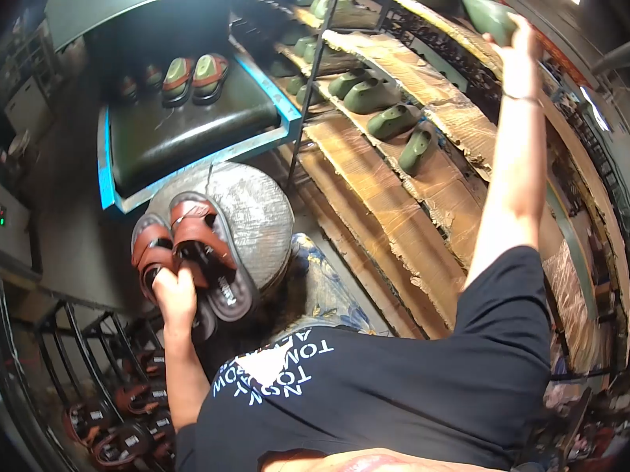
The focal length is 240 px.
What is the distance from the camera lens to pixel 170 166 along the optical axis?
555 mm

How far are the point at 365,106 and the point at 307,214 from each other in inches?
27.38

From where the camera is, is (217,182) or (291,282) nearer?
(217,182)

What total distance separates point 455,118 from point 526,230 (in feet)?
1.080

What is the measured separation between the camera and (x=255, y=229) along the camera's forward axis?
500mm

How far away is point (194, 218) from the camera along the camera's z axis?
399 millimetres

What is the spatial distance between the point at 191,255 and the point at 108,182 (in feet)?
1.110

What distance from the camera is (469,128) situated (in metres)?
0.433

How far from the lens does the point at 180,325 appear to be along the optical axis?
31.2 cm

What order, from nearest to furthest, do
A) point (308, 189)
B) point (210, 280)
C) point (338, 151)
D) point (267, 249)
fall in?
point (210, 280), point (267, 249), point (338, 151), point (308, 189)

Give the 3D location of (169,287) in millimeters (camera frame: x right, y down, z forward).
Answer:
(-228, 81, 325)

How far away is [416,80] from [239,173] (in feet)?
1.624

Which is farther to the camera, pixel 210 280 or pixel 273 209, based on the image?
pixel 273 209

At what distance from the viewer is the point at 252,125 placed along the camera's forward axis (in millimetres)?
646

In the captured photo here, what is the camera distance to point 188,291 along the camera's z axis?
34.1 cm

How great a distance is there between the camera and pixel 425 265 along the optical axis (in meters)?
0.744

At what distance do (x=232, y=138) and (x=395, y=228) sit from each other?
578 millimetres

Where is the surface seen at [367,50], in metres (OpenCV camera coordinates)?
(0.134, -0.480, 0.481)

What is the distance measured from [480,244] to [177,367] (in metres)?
0.497

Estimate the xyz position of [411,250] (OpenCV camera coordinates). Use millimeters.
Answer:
(316, 48, 752)

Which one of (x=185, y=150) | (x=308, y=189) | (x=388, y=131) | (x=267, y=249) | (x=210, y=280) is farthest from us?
(x=308, y=189)

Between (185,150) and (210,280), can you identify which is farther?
(185,150)

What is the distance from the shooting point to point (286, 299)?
66.3 centimetres
